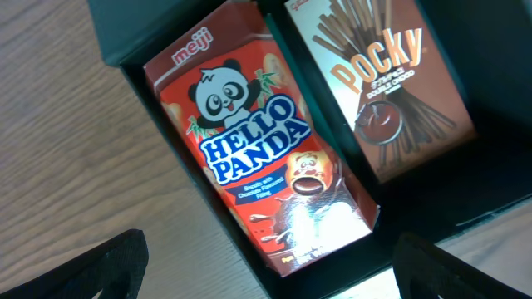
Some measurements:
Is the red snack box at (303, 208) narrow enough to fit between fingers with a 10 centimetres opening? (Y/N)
Y

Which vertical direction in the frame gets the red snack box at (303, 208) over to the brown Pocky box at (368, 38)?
Up

